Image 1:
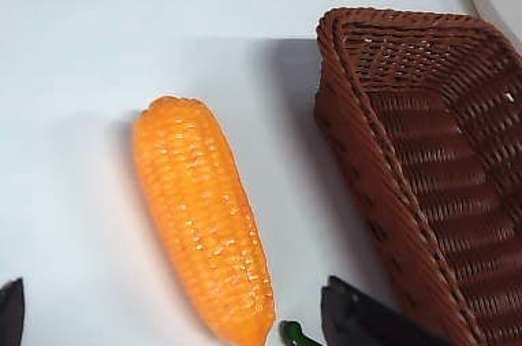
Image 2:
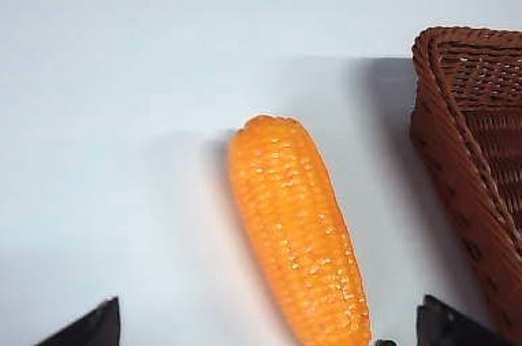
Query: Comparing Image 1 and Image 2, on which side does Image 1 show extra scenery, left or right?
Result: right
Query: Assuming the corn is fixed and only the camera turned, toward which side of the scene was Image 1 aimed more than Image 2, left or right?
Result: right
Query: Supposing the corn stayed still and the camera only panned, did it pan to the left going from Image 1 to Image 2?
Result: yes
